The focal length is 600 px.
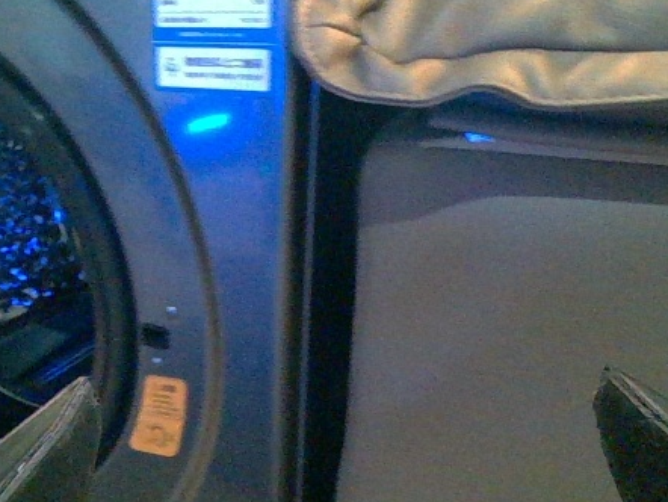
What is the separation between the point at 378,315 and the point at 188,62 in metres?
0.16

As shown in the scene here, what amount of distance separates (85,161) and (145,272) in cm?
7.5

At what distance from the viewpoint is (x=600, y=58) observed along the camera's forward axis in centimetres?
24.3

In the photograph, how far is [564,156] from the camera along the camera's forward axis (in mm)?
276

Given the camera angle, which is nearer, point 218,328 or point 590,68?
point 590,68

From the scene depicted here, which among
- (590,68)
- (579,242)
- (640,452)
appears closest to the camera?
(640,452)

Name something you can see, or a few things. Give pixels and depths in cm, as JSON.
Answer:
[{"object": "grey panel", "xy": [497, 337], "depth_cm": 31.0}]

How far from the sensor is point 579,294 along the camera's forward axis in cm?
29.0

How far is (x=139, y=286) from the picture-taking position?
354 millimetres

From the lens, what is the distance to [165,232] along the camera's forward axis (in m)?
0.33

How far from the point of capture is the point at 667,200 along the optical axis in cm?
26.7

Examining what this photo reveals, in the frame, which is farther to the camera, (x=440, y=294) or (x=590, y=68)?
(x=440, y=294)

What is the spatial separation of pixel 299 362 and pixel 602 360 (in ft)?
0.52

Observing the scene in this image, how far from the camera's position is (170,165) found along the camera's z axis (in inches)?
12.48

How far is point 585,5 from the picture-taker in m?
0.24

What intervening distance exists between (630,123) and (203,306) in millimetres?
231

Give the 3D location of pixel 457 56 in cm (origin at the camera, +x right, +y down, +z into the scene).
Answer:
(5.1, -8.2, 25.8)

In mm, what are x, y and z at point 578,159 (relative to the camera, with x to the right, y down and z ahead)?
(107, -40, 275)
